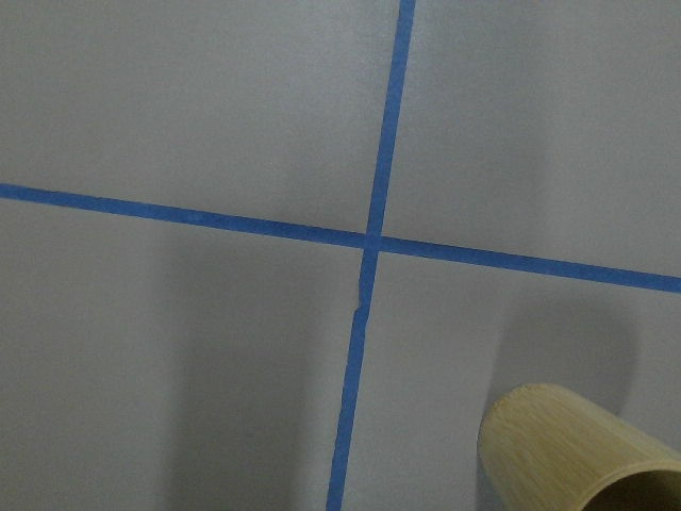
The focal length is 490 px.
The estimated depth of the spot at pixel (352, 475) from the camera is 12.8 in.
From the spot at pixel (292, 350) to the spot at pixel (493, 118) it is 7.9 in.
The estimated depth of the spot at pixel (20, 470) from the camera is 13.1 in.
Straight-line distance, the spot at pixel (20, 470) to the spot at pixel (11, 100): 10.0 in.
